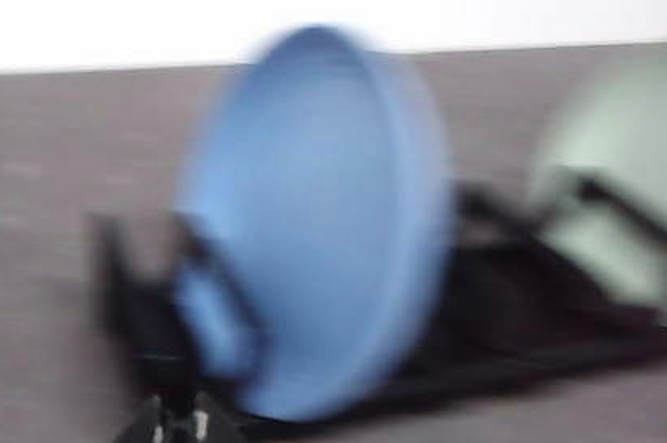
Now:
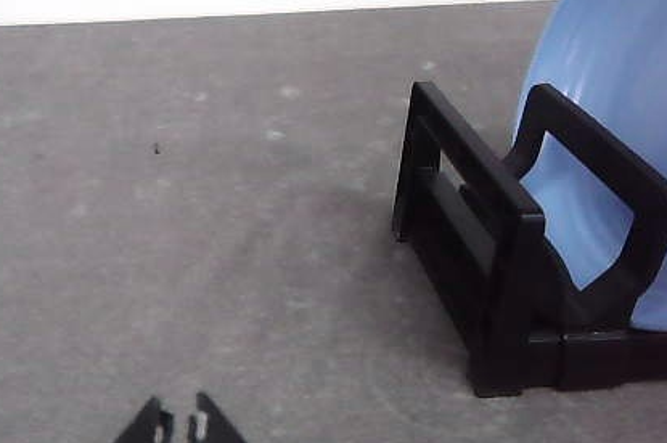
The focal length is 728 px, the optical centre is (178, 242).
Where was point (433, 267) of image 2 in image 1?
[125, 354]
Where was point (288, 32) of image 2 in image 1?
[27, 99]
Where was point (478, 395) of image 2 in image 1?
out of view
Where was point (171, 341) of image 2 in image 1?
out of view
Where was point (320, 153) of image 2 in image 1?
[48, 239]
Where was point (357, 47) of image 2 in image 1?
[86, 118]
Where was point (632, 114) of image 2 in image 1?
[260, 227]
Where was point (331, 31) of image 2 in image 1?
[66, 98]
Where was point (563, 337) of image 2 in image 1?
hidden
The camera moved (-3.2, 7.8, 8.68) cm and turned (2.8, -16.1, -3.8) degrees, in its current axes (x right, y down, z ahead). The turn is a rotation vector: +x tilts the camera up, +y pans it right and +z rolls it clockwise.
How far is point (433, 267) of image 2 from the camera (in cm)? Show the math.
Match in image 1: (125, 354)
Lens distortion: small
Without the rotation = (125, 354) rotated by (-2.8, 16.1, 3.8) degrees = (323, 396)
Shift in y = 396 - 267 = 129 px
Pixels from centre = 396 - 242 = 154 px
Depth = (focal length * move down - pixels from centre * move ahead) / shift = (728 * 7.8 - 154 * 8.68) / 129 = (5678.4 - 1336.72) / 129 = 4341.68 / 129 = 33.7 cm
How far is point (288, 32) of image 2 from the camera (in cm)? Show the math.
Match in image 1: (27, 99)
Lens distortion: small
Without the rotation = (27, 99) rotated by (-2.8, 16.1, 3.8) degrees = (242, 135)
Shift in y = 135 - 32 = 103 px
Pixels from centre = 135 - 242 = -107 px
Depth = (focal length * move down - pixels from centre * move ahead) / shift = (728 * 7.8 - (-107) * 8.68) / 103 = (5678.4 - (-928.76)) / 103 = 6607.16 / 103 = 64.1 cm
